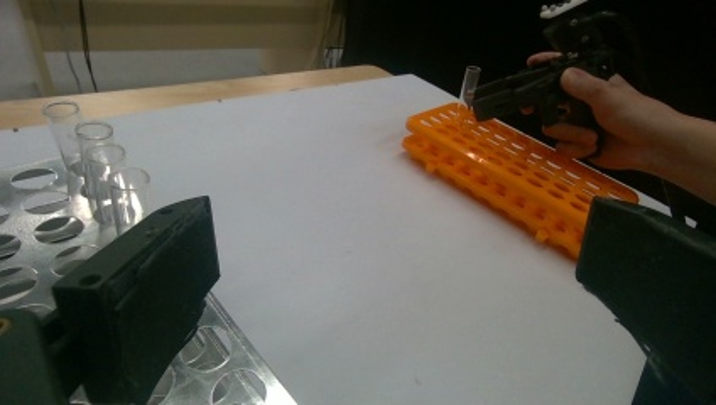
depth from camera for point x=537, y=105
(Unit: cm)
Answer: approximately 37.6cm
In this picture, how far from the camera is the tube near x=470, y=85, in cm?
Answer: approximately 41.0cm
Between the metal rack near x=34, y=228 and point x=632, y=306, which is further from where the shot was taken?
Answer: the metal rack near x=34, y=228
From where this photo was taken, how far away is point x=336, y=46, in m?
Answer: approximately 1.851m
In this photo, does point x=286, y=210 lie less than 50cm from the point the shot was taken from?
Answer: yes
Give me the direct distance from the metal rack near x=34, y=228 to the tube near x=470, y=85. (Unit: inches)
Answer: approximately 15.5in
